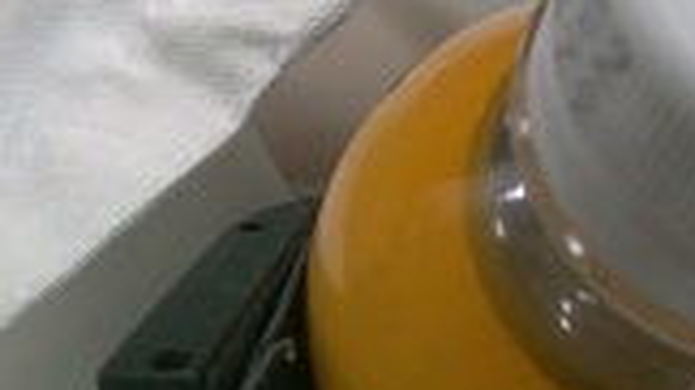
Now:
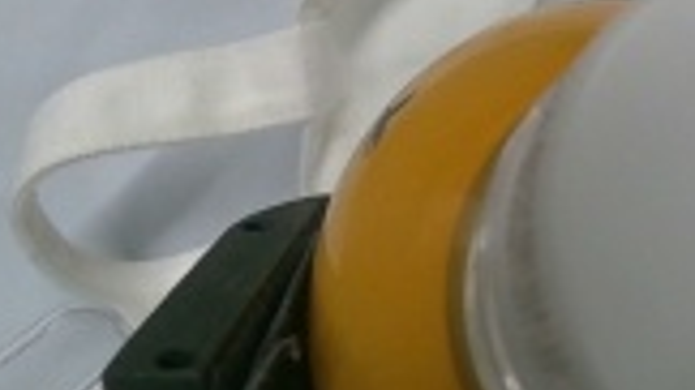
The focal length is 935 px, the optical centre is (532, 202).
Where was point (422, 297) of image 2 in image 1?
moved
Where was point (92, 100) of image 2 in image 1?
out of view
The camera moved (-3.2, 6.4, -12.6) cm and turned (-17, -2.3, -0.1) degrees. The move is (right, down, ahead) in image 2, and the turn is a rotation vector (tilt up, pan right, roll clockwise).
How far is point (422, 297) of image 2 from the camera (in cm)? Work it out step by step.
In image 1: it moved, so can't triangulate
Depth by eye ≈ 7.4 cm
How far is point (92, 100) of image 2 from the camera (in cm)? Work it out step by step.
In image 1: out of view, so can't triangulate
Depth by eye ≈ 23.1 cm
